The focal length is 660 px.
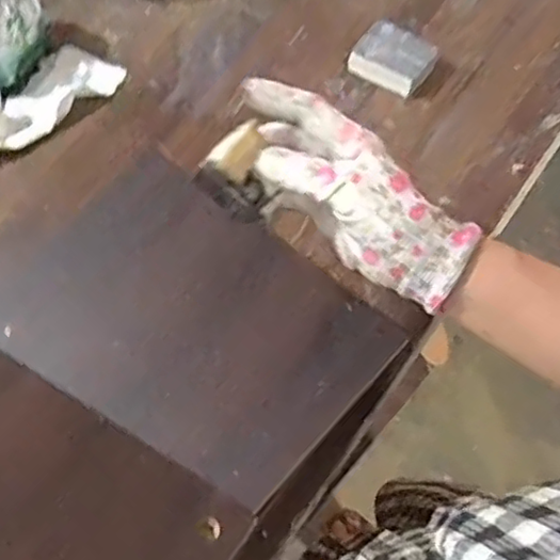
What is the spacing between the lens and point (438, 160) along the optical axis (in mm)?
700

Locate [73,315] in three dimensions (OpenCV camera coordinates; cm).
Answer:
(-20.3, 3.6, 62.2)

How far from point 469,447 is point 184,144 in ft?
3.140

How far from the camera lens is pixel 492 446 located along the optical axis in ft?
4.357

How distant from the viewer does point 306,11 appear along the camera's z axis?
75.2 centimetres

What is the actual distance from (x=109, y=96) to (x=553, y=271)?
1.538ft

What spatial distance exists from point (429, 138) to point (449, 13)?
15.4cm

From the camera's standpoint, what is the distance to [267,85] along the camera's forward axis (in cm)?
44.2

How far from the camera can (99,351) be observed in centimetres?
62.5

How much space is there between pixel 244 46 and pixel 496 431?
0.907 meters

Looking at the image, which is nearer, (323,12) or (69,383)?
(69,383)

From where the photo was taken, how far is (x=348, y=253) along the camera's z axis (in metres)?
0.434

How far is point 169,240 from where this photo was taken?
63.3 centimetres

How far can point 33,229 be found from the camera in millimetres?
618

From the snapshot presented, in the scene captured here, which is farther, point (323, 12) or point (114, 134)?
point (323, 12)

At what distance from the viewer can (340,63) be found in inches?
28.46

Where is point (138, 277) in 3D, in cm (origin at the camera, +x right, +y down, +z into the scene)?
(-14.0, 0.0, 63.5)

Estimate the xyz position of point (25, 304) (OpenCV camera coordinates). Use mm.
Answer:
(-246, 25, 609)

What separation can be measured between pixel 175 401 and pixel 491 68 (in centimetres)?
46.7

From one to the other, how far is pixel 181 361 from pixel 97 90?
0.940 feet
